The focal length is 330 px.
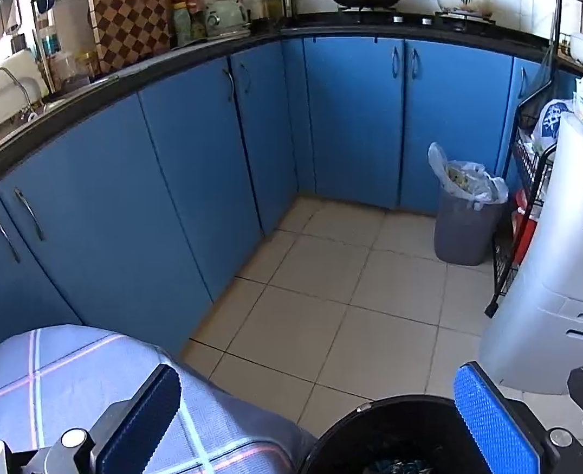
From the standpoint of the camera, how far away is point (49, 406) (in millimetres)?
233

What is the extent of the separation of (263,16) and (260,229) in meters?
1.03

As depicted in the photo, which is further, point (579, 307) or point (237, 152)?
point (237, 152)

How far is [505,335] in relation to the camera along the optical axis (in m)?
0.70

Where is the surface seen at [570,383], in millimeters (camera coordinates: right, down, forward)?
(126, 62, 101)

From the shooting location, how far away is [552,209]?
1.688 ft

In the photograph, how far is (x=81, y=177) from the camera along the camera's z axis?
1.838 feet

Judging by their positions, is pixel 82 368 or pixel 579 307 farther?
pixel 579 307

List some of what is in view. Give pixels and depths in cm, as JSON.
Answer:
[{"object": "black bin", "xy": [318, 450], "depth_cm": 25.3}]

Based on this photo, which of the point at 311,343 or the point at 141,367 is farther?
the point at 311,343

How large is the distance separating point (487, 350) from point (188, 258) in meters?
0.90

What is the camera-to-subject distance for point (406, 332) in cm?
94.2

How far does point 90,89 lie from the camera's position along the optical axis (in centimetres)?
55.6

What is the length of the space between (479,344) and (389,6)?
4.370 feet

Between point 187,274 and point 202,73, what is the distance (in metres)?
0.57

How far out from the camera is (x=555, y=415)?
61.9 centimetres

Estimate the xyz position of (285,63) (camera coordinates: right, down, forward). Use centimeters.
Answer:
(-3.5, -68.3, 118.8)

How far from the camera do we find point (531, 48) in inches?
31.48
